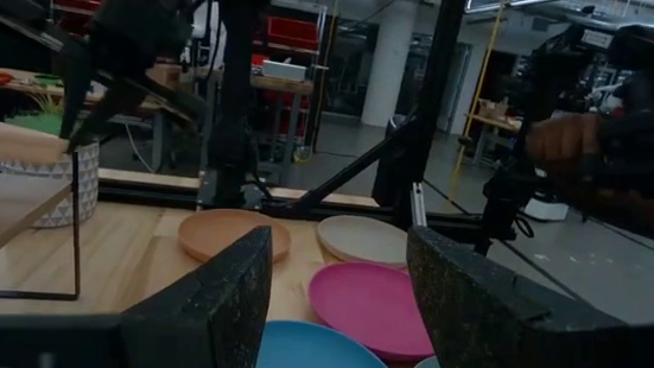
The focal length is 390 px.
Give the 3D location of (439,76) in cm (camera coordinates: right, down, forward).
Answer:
(21.6, -20.7, 74.5)

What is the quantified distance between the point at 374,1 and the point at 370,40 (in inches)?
19.76

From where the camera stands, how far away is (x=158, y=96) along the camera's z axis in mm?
363

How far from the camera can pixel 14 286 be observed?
435 mm

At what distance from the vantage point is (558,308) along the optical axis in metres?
0.06

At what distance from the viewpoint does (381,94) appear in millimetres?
5174

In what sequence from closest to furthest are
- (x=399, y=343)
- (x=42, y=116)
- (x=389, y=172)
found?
(x=399, y=343) < (x=42, y=116) < (x=389, y=172)

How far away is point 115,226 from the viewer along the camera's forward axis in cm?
61.9

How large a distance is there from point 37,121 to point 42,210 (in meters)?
0.30

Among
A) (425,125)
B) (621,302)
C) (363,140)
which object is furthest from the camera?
(363,140)

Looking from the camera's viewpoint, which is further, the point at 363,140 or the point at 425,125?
the point at 363,140

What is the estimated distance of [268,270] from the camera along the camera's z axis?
0.10 metres

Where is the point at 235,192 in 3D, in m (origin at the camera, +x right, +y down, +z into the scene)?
(-0.180, 0.017, 0.749)

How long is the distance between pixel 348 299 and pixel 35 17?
0.47m

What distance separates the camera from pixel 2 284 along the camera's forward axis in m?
0.43

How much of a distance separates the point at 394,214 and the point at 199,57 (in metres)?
2.26

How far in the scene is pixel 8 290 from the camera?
42.9 centimetres

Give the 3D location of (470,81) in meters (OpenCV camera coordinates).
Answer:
(1.767, -1.269, 4.786)

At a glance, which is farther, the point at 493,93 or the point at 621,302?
the point at 493,93

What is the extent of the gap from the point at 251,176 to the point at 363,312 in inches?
16.29

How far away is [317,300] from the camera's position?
51.1 cm

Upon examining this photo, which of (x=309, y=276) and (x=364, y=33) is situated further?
(x=364, y=33)

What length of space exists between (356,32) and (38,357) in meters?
5.40
